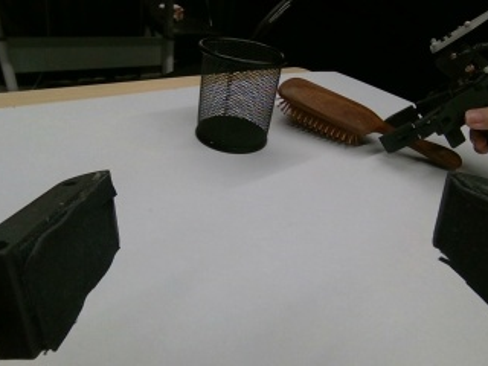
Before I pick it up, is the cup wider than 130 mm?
nope
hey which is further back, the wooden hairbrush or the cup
wooden hairbrush
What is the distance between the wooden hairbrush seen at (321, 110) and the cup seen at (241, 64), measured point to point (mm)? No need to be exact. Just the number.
134
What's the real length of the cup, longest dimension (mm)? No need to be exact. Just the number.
126
